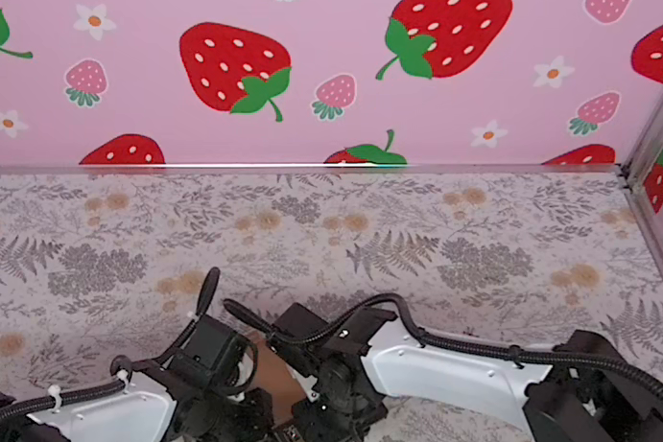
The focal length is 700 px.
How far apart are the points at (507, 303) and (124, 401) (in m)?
0.664
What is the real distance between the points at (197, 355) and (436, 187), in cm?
63.2
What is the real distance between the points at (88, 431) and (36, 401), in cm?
5.3
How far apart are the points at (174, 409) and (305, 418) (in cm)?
22.4
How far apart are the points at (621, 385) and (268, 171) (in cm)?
77.7
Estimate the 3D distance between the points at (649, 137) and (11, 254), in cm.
108.6
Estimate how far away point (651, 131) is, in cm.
119.4
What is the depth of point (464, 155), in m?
1.256
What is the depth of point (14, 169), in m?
1.248
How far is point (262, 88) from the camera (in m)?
1.142
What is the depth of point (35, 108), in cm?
116.1
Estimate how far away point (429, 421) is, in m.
0.938
